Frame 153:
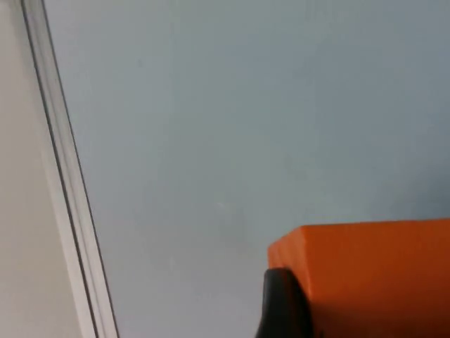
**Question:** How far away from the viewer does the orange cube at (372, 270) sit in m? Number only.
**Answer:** 0.108

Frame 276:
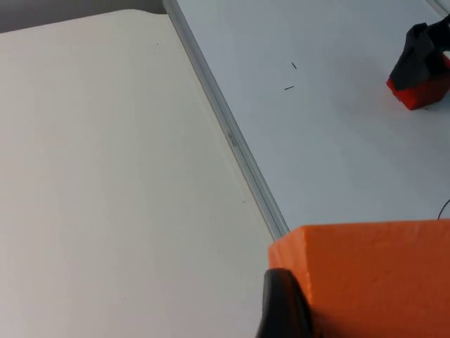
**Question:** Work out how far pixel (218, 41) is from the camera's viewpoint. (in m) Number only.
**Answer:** 0.601

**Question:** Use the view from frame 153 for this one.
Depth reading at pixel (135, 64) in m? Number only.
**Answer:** 0.237

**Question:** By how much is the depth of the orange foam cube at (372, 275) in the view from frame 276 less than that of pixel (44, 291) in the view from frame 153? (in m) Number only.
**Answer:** 0.122

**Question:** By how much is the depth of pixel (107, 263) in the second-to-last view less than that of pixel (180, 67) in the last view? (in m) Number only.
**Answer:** 0.349

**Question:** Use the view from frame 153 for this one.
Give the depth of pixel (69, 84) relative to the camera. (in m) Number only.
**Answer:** 0.232

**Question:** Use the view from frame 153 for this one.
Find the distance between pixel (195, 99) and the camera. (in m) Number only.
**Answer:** 0.240

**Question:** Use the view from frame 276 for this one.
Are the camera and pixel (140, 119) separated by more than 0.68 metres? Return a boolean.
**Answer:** false

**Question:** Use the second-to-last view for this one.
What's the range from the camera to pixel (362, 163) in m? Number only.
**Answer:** 0.251

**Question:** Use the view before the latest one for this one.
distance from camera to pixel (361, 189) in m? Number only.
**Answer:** 0.250

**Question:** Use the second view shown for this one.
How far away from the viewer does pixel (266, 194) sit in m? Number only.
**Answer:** 0.466

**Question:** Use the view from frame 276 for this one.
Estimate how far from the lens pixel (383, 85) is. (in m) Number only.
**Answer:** 0.564

